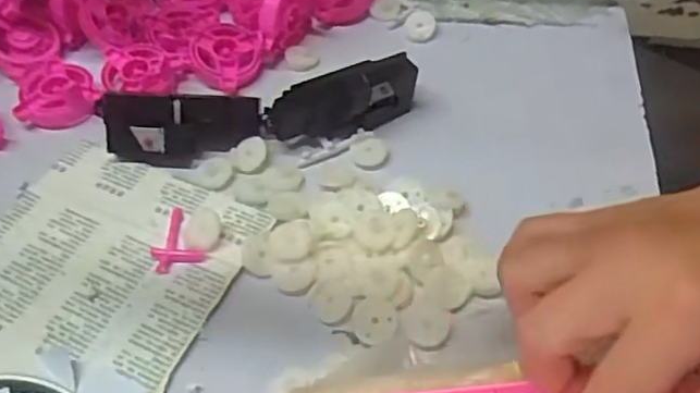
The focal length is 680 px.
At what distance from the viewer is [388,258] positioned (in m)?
0.366

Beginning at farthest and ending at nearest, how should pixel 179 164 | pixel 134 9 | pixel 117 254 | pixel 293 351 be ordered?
1. pixel 134 9
2. pixel 179 164
3. pixel 117 254
4. pixel 293 351

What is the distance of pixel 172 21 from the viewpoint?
487 millimetres

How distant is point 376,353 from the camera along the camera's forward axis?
332 mm

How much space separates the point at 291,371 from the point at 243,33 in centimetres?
24.8

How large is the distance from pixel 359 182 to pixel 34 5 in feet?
0.909

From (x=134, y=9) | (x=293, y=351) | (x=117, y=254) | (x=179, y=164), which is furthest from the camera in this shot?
(x=134, y=9)

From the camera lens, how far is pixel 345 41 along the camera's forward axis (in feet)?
1.661

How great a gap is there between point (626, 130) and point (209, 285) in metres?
0.276

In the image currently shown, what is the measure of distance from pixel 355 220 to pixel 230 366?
0.338 ft

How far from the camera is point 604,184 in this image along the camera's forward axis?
1.333ft

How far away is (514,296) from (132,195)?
243mm

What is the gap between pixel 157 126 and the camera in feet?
1.348

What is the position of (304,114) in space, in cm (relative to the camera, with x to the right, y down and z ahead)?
(-2.8, -4.9, 41.1)

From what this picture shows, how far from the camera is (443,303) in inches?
13.87

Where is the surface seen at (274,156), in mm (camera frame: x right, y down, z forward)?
(-47, -25, 430)

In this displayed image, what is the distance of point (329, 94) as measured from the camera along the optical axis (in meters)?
0.417

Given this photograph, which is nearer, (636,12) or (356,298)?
(356,298)

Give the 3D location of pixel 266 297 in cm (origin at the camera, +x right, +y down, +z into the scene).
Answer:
(-4.4, 5.3, 36.0)

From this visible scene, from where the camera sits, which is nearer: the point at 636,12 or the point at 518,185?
the point at 518,185

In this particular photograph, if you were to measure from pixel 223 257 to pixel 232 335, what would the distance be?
46mm

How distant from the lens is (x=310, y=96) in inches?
16.53

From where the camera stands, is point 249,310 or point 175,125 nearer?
point 249,310
